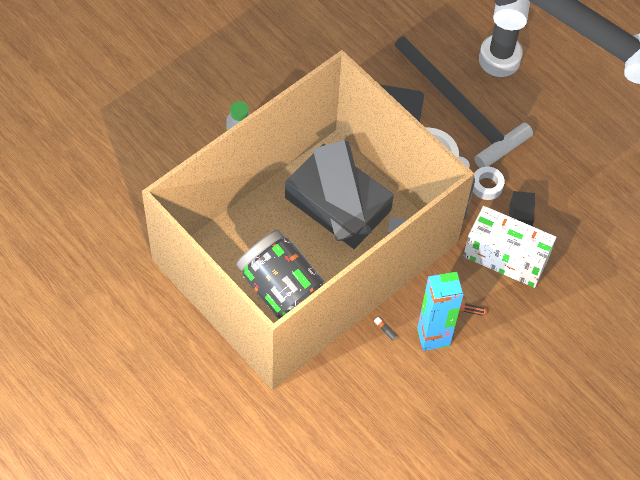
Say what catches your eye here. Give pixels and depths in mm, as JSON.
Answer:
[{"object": "hammer", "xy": [466, 108], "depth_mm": 2474}, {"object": "block", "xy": [523, 207], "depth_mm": 2358}]

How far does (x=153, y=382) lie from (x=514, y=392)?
22.09 inches

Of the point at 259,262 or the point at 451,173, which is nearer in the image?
the point at 259,262

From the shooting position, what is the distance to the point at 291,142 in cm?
237.9

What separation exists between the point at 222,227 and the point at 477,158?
44.5cm

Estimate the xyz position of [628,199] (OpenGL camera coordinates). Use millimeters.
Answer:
(517, 68, -2425)

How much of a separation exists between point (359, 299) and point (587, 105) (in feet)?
1.952

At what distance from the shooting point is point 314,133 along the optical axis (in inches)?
95.18

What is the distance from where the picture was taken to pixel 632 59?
230.7 centimetres

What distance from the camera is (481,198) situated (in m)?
2.417

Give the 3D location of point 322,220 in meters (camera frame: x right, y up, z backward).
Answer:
(0.004, 0.032, -2.363)

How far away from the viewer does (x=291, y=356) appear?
218.8 centimetres

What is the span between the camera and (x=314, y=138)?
2.432 m

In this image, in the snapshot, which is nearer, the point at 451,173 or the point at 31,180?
the point at 451,173

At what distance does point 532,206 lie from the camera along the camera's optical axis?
2359 millimetres

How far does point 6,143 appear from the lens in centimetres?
244.0

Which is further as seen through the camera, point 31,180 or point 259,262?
point 31,180

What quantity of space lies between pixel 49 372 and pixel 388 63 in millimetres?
805
